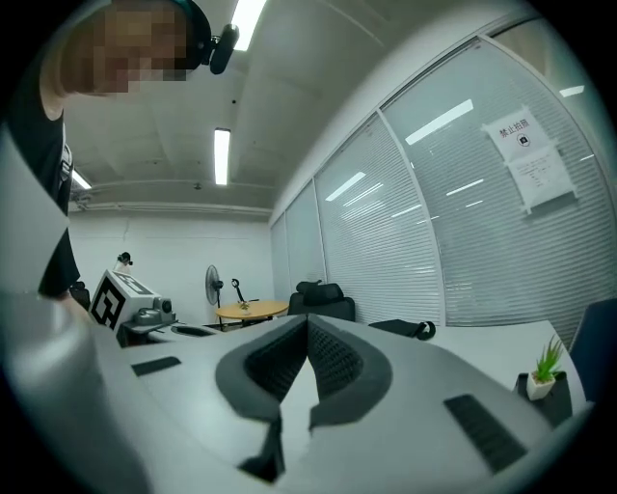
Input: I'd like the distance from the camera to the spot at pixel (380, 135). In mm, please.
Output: 924 millimeters or so.
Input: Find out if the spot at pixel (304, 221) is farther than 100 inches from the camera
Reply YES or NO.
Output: NO
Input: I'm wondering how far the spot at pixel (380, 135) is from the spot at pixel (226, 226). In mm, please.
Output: Roughly 3439 millimeters in a straight line.
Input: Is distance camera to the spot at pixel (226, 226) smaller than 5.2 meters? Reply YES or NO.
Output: YES
